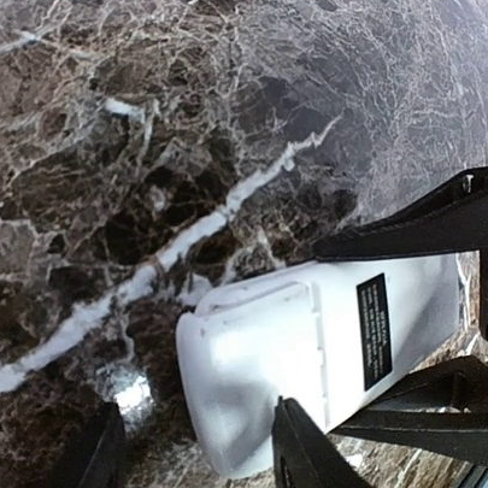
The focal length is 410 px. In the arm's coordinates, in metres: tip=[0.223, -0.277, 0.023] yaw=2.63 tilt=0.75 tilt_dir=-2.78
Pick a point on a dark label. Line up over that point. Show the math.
Dark label: at (372, 294)
Spot straight below the gripper: (199, 419)
Error right in the picture ≈ 0.062 m
Error up in the picture ≈ 0.027 m
Picture right, in the arm's axes = (cos(yaw), sin(yaw)) = (cos(2.63), sin(2.63)) = (-0.872, 0.490)
Picture up, in the arm's axes = (-sin(yaw), cos(yaw)) = (-0.490, -0.872)
Move = error right · picture right + error up · picture up = 0.062 · (-0.872, 0.490) + 0.027 · (-0.490, -0.872) = (-0.067, 0.007) m
New position = tip + move = (0.223, -0.277) + (-0.067, 0.007) = (0.156, -0.270) m
Distance to move = √((-0.067)² + 0.007²) = 0.067 m
Lined up to begin with (within 0.02 m)? 0.067 ≥ 0.02, so no
